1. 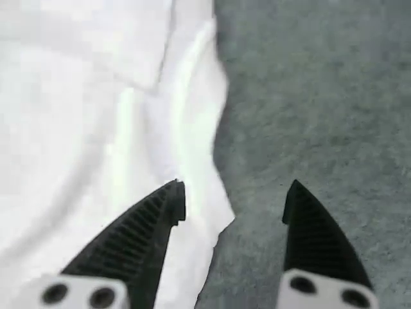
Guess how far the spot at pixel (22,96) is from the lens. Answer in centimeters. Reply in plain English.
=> Around 17.2 cm.
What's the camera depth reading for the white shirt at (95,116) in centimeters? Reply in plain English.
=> It's 17.8 cm away.
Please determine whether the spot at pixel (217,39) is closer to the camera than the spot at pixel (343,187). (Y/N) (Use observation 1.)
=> Y.
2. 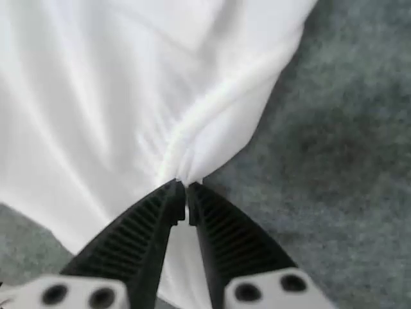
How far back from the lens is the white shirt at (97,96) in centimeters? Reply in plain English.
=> Its depth is about 12.7 cm.
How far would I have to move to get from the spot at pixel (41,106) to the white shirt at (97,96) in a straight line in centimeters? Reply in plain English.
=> I get 3.0 cm.
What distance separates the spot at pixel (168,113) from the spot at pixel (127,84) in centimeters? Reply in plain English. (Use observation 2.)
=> ~2.0 cm
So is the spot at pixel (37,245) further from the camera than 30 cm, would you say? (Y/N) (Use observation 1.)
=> N.
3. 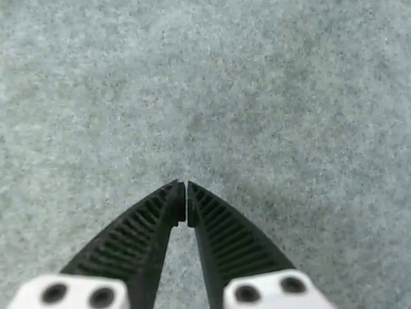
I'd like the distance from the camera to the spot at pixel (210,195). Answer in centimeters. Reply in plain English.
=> Around 11.9 cm.
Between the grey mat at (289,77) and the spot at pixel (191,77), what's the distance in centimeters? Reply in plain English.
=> The distance is about 5.0 cm.
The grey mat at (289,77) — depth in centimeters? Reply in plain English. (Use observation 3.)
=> Its depth is about 15.1 cm.
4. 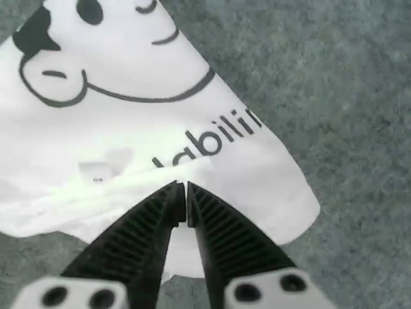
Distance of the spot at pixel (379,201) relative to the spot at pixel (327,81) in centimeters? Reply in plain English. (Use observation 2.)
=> The distance is about 6.2 cm.
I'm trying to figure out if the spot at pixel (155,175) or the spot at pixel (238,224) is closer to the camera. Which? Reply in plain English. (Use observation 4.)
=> That would be the spot at pixel (238,224).
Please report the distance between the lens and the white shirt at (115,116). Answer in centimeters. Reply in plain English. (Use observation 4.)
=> 15.3 cm from the camera.
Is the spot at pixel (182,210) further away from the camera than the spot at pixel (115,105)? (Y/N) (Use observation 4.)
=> N.
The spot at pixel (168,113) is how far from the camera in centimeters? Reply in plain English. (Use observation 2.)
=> I'd say 12.2 cm.
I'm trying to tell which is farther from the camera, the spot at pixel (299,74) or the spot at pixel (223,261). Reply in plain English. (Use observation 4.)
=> The farther one is the spot at pixel (299,74).
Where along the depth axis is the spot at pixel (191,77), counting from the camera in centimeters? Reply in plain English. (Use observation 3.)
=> Close to 15.1 cm.
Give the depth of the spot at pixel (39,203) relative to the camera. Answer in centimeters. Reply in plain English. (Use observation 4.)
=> About 16.3 cm.
